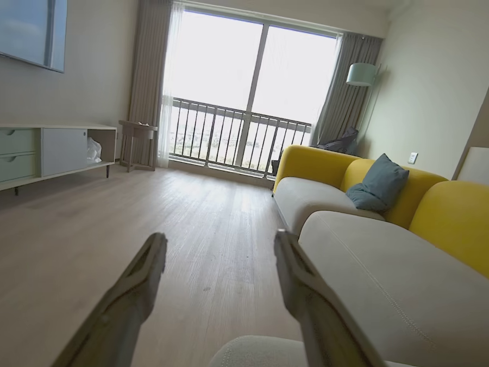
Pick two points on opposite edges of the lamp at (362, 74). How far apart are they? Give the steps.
True size ~ 28.4 cm
Edge pixels: (349, 72), (375, 77)
Size in the image = sqrt((375 - 349)**2 + (77 - 72)**2) = 26 px
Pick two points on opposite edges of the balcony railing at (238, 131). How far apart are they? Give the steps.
True size ~ 75.6 cm
Edge pixels: (232, 168), (243, 110)
Size in the image = sqrt((243 - 232)**2 + (168 - 110)**2) = 59 px
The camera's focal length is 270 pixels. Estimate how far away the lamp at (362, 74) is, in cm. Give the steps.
Depth = focal length * true size / size in the image = 270 * 28.4 / 26 = 294.9 cm
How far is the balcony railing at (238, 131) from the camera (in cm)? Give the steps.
Depth = focal length * true size / size in the image = 270 * 75.6 / 59 = 346.0 cm
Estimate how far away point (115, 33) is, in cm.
269.9
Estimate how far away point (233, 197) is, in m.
2.73
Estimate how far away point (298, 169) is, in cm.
266.0
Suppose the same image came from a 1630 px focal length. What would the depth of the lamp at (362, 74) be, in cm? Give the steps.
Depth = focal length * true size / size in the image = 1630 * 28.4 / 26 = 1780.5 cm
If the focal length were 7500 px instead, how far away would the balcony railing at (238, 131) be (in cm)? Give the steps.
Depth = focal length * true size / size in the image = 7500 * 75.6 / 59 = 9610.2 cm
